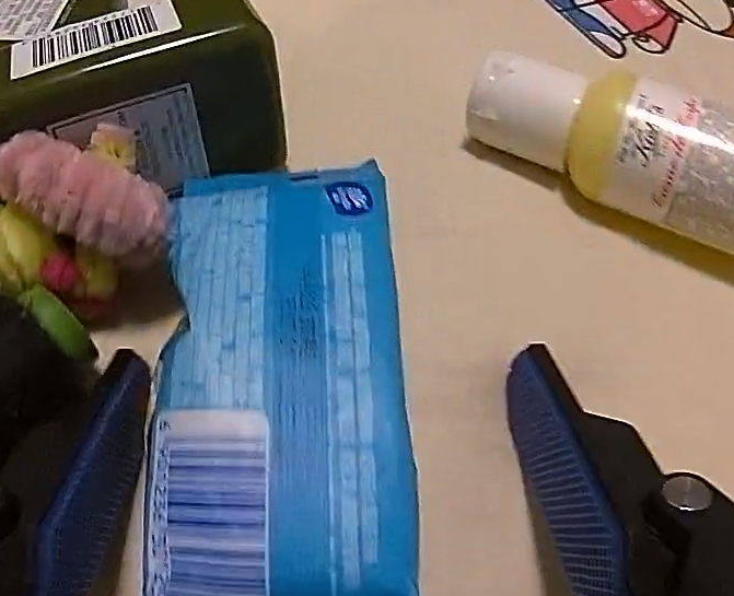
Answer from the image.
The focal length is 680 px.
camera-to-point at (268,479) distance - 91 millimetres.
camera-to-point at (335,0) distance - 190 millimetres.
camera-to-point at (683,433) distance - 119 millimetres.
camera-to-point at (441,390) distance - 123 millimetres.
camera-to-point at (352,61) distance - 174 millimetres.
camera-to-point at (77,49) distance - 113 millimetres.
